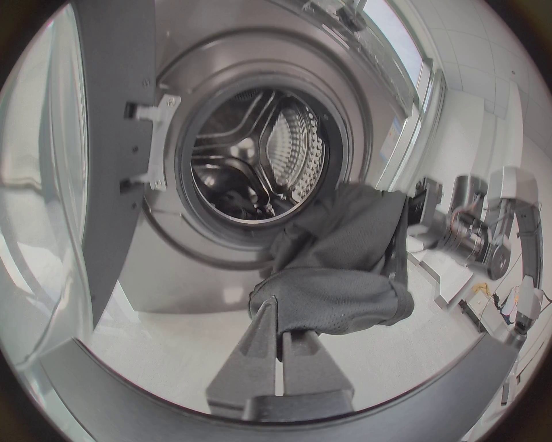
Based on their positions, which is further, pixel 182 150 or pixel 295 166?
pixel 295 166

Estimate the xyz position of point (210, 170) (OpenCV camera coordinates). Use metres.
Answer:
(-0.217, -0.167, 0.464)

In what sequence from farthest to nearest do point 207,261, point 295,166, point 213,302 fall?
point 295,166
point 213,302
point 207,261

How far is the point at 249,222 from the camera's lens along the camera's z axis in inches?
13.99

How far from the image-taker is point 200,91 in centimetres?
14.0

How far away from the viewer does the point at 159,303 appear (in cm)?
29.6

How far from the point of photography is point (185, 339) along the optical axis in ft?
1.003

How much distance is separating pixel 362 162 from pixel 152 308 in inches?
25.90

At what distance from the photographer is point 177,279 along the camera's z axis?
0.908 ft

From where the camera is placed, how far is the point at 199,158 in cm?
42.7

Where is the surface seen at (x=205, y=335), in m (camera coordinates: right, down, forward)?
(-0.204, 0.335, 0.343)

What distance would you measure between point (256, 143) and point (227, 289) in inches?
17.77

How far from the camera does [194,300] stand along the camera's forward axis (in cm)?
33.7

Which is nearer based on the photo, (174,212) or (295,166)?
(174,212)

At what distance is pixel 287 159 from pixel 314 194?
0.847 feet

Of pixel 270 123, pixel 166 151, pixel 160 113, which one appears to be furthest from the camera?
pixel 270 123

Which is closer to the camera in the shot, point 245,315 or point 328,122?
point 328,122

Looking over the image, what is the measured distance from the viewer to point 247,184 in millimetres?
537

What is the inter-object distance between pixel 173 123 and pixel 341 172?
0.312 m

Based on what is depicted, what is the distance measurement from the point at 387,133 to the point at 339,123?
0.564 feet

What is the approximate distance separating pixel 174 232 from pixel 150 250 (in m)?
0.060

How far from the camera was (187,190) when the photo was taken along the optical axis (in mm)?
203

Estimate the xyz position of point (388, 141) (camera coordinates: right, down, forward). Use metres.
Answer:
(0.290, -0.203, 0.298)
